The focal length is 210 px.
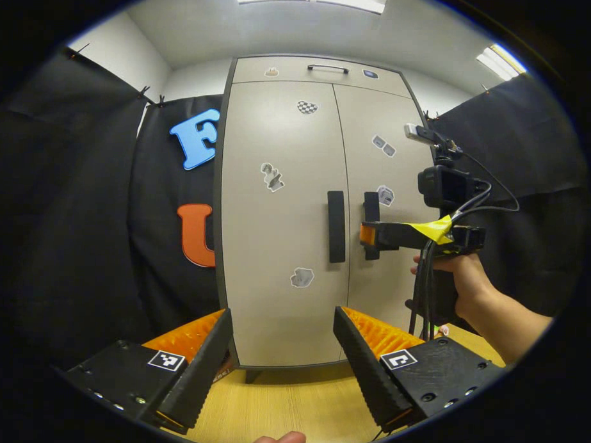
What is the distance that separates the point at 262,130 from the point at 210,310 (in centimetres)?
80.2

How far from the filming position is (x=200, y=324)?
109 mm

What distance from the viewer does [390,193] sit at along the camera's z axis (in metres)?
0.39

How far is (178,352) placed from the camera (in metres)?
0.07

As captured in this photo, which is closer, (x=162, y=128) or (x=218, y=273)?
(x=218, y=273)

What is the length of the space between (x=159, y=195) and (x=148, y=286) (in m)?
0.46

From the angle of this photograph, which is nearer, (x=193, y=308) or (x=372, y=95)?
(x=372, y=95)

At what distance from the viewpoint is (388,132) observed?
1.305 ft

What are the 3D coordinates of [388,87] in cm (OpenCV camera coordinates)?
(26.1, -42.0, 40.6)

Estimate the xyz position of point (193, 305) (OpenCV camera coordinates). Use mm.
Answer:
(-436, 414, 737)

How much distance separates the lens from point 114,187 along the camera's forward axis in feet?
1.87

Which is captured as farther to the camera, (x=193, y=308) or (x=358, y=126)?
(x=193, y=308)

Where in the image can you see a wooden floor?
(289, 405)

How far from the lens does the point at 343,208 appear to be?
353 mm

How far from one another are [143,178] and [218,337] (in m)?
0.92

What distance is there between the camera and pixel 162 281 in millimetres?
716

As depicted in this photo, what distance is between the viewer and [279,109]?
1.233ft

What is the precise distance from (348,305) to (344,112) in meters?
0.48

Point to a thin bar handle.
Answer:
(328, 68)
